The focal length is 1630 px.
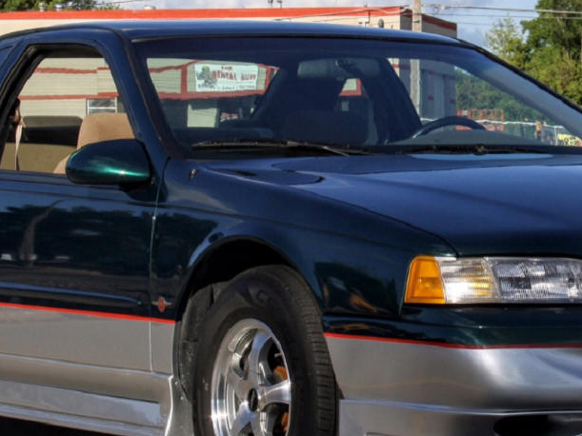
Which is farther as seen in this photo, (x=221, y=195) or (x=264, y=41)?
(x=264, y=41)

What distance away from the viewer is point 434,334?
411 cm

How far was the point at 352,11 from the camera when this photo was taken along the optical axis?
5256cm

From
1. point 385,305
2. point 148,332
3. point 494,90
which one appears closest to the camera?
point 385,305

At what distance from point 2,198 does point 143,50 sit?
0.73 meters

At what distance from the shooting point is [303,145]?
5367 millimetres

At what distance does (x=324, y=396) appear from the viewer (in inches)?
173

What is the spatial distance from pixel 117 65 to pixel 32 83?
0.75 meters

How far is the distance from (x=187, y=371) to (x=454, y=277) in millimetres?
1147

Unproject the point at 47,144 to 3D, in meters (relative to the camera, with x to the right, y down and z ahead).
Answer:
(-0.93, -0.28, 6.30)

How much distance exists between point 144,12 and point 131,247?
47533mm

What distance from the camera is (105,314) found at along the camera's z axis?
5245mm

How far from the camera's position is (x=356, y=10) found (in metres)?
52.5

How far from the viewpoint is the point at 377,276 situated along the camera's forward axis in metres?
4.28

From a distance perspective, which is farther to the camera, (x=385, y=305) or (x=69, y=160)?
(x=69, y=160)

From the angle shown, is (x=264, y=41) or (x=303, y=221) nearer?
(x=303, y=221)

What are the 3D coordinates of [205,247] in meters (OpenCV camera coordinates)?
(-0.25, 0.09, 4.86)

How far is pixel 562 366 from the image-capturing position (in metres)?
4.08

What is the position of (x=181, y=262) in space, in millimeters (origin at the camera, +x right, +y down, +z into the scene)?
(-330, 133, 4957)

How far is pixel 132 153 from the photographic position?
5.18m

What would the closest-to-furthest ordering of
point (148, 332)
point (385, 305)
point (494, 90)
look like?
point (385, 305)
point (148, 332)
point (494, 90)

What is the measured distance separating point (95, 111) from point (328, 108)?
0.97 metres

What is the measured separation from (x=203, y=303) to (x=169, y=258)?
0.18 metres
